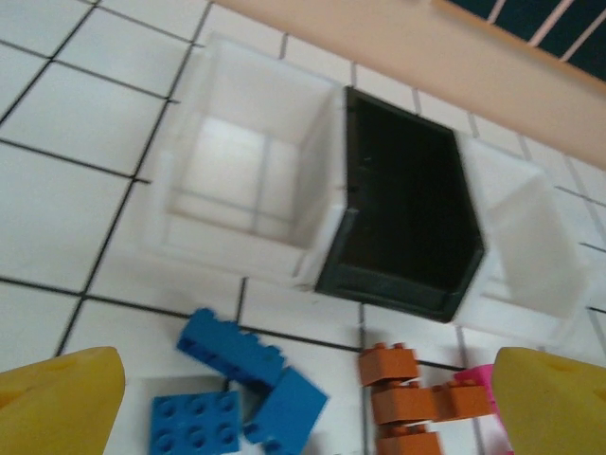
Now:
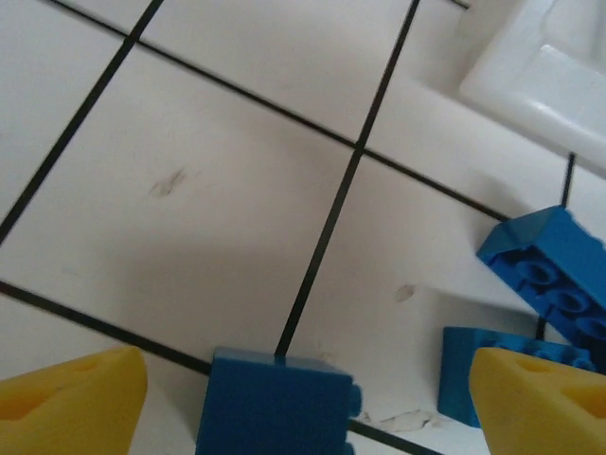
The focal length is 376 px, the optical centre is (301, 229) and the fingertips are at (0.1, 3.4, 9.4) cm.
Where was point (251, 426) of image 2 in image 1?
out of view
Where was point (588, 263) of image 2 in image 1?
[219, 339]
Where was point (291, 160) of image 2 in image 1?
[26, 316]
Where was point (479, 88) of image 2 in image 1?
[146, 246]
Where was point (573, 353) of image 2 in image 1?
[223, 395]
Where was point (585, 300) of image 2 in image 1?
[228, 364]
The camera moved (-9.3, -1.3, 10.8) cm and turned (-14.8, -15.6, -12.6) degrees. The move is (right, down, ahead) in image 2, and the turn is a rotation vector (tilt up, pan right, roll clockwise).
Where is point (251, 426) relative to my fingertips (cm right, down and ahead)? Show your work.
Match in image 1: out of view, so can't triangulate
Depth ≈ 9.8 cm
Right of the camera = (x − centre x) × depth / focal length = (251 − 301) × 9.8 / 376 = -1.3 cm
Down from the camera = (y − centre y) × depth / focal length = (426 − 229) × 9.8 / 376 = 5.1 cm
From the fingertips = (right, down, depth) − fingertips = (-1.3, 5.1, 9.8) − (0.1, 3.4, 9.4) = (-1.4, 1.7, 0.4) cm
Between the fingers? maybe
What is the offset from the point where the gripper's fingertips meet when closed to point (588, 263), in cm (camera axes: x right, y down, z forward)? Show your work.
Match in image 1: (219, 339)
Lens distortion: small
Corrected for the turn = (219, 339) rotated by (14.8, 15.6, 12.6) degrees = (313, 229)
Shift in x = 313 − 588 = -275 px
Pixels from centre = 313 − 301 = 12 px
Depth = (focal length × move right − pixels from centre × move ahead) / shift = (376 × (-9.3) − 12 × 10.8) / (-275) = (-3496.8 − 129.6) / (-275) = -3626.4 / (-275) = 13.2 cm
Right of the camera = (x − centre x) × depth / focal length = (588 − 301) × 13.2 / 376 = 10.1 cm
Down from the camera = (y − centre y) × depth / focal length = (263 − 229) × 13.2 / 376 = 1.2 cm
From the fingertips = (right, down, depth) − fingertips = (10.1, 1.2, 13.2) − (0.1, 3.4, 9.4) = (10.0, -2.2, 3.8) cm
Between the fingers? no
